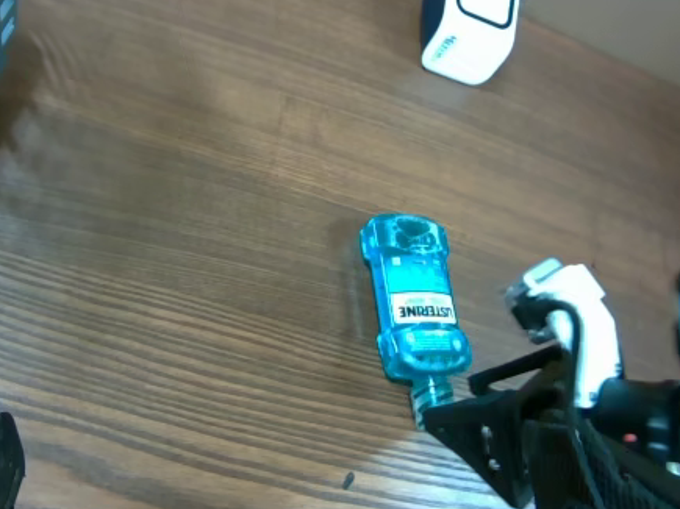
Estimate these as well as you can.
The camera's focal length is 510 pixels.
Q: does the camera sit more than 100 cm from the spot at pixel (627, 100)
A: No
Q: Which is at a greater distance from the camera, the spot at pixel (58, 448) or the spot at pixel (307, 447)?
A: The spot at pixel (307, 447)
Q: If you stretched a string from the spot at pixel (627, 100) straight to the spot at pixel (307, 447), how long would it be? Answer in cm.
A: Approx. 66.0 cm
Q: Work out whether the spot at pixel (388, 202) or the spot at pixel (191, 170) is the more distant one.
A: The spot at pixel (388, 202)
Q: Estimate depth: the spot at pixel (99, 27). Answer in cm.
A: Approx. 41.9 cm
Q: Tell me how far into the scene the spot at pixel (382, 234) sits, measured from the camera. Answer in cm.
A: Approx. 42.1 cm
